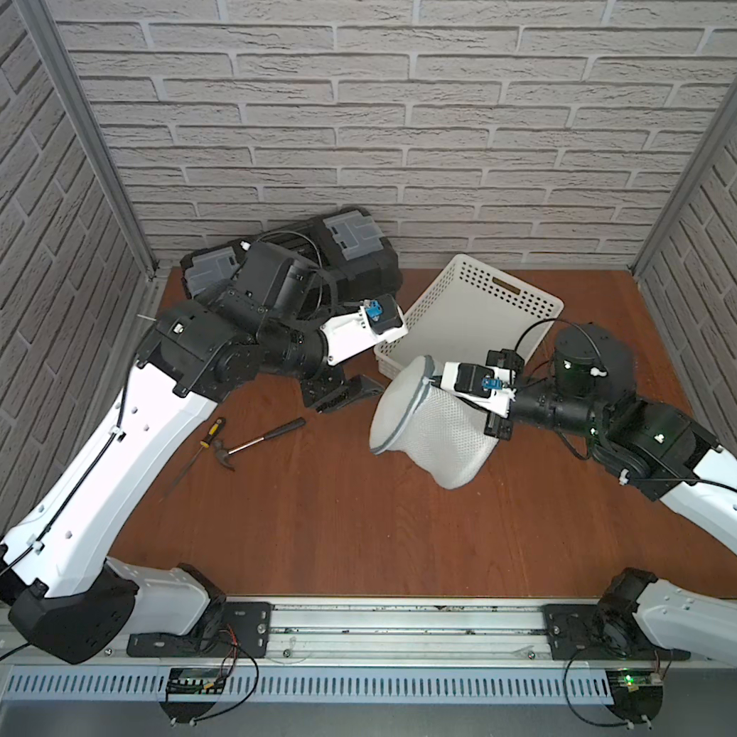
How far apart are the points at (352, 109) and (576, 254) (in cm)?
65.0
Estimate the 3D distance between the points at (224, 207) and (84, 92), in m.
0.329
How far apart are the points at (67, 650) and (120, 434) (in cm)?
17.2
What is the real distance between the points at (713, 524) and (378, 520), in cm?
52.2
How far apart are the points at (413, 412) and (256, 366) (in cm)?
26.1
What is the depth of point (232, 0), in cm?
82.2
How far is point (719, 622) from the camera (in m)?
0.555
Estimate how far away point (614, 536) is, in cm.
84.9
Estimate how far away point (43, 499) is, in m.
0.401
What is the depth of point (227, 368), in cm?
42.8
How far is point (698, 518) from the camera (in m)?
0.469
